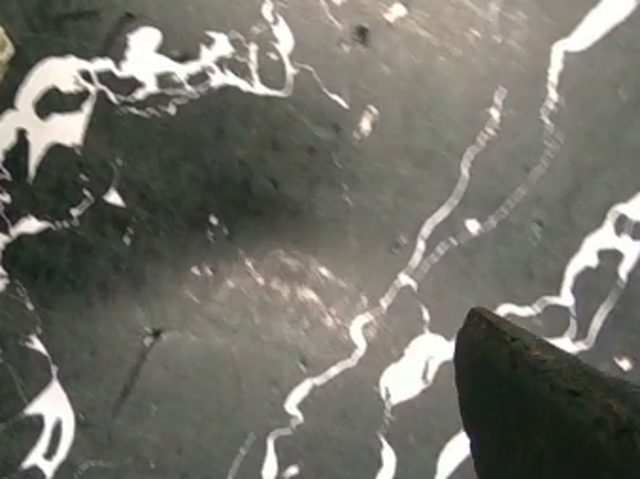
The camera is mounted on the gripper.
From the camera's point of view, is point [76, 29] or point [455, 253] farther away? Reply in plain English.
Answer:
Between point [455, 253] and point [76, 29], the one lying at greater depth is point [455, 253].
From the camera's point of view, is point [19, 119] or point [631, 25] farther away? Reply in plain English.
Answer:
Between point [631, 25] and point [19, 119], the one lying at greater depth is point [631, 25].
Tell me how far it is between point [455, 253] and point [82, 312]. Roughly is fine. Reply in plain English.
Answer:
From point [455, 253] to point [82, 312] it is 0.09 meters.
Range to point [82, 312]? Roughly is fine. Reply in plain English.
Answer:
The camera sees point [82, 312] at a depth of 0.18 meters.
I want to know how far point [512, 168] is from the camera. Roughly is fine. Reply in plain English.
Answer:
Point [512, 168] has a depth from the camera of 0.19 meters.
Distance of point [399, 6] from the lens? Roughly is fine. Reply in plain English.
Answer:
The distance from the camera to point [399, 6] comes out to 0.17 meters.
